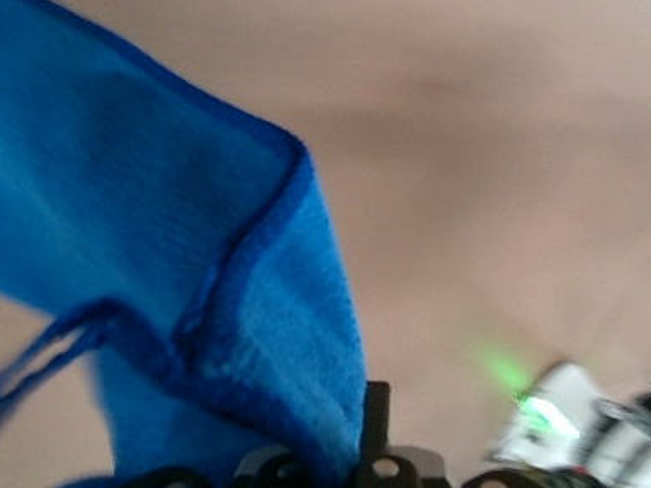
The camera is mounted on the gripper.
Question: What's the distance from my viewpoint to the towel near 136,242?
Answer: About 171 mm

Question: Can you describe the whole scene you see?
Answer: A folded blue cloth with a dark blue hem and a loop fills much of the left side, next to black gripper parts along the bottom edge. Behind it is a blurry, tan surface with soft shadows. In the lower right corner there is a white object with a glowing green light and some dark cables or parts beside it.

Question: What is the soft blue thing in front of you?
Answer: It looks like a blue cloth or towel with a darker blue stitched edge.

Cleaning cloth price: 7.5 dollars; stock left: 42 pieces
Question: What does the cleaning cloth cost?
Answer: The cleaning cloth costs 7.5 dollars.

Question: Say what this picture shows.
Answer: A blue cloth hangs at a black gripper above a plain tan surface, with a white object and a bright green light in the lower right.

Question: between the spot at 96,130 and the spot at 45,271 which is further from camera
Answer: The spot at 45,271

